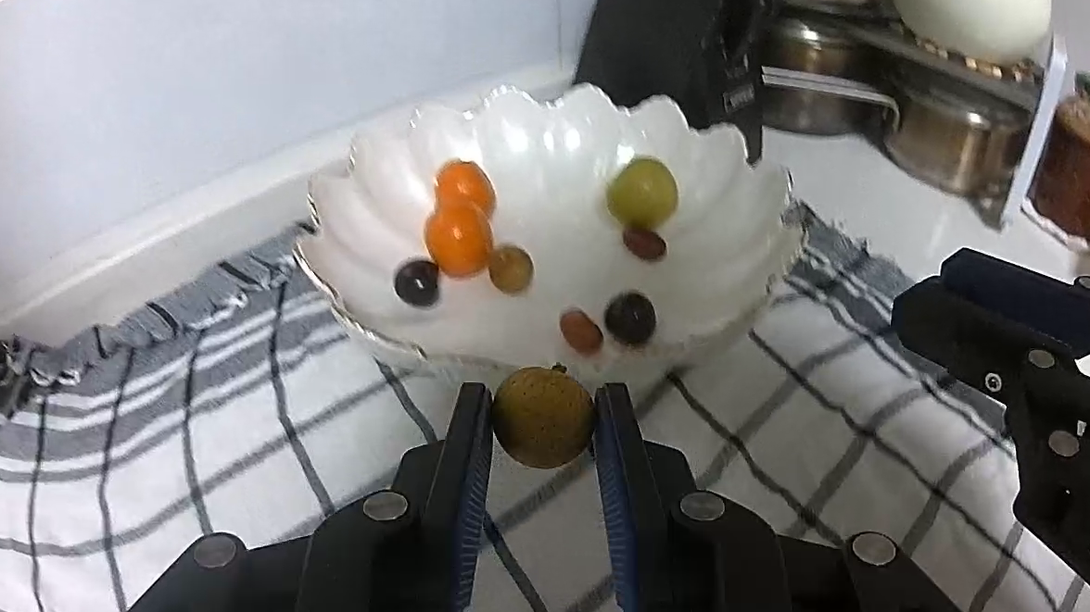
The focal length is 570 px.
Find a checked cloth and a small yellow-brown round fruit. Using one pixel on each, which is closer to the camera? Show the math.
Checked cloth: pixel (226, 408), depth ≈ 27.6 cm
Small yellow-brown round fruit: pixel (540, 408), depth ≈ 11.3 cm
Compare the depths: 11.3 < 27.6
Closer: small yellow-brown round fruit
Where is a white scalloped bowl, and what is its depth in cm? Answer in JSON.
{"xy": [551, 162], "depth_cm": 42.7}
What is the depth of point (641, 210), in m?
0.361
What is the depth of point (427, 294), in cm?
32.2
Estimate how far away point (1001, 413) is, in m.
0.243
